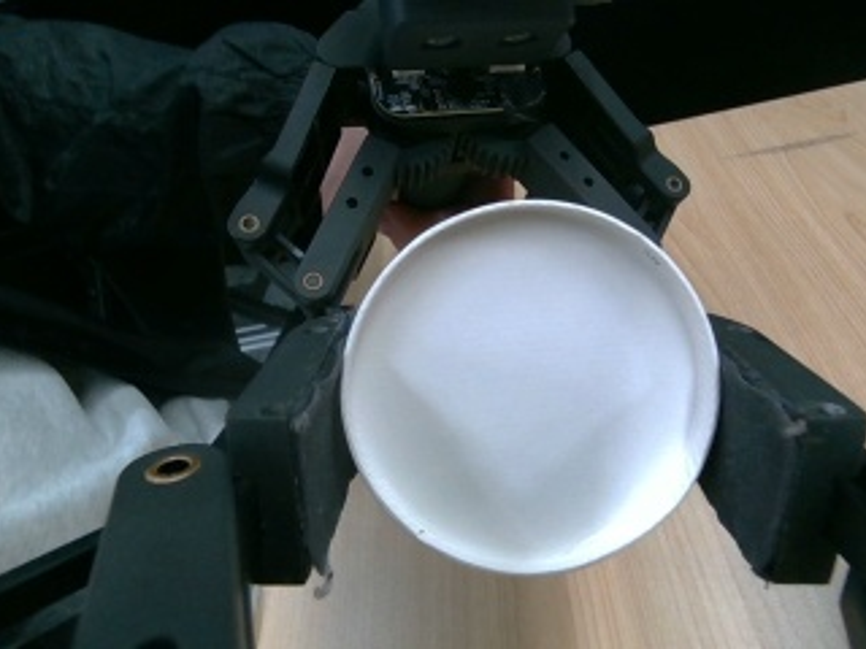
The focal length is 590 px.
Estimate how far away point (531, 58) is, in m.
0.158
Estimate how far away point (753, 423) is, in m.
0.074
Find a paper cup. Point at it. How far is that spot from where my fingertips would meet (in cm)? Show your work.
Where the fingertips would meet: pixel (516, 358), depth ≈ 11.2 cm
Paper cup: pixel (531, 350), depth ≈ 8.4 cm
Ahead = object depth - fingertip depth = 8.4 - 11.2 = -2.8 cm
Right of the fingertips ≈ 0.0 cm
Down from the fingertips ≈ -0.3 cm
Distance = √(ahead² + right² + down²) = √((-2.8)² + 0.0² + (-0.3)²) = 2.8 cm
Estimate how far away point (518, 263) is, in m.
0.084
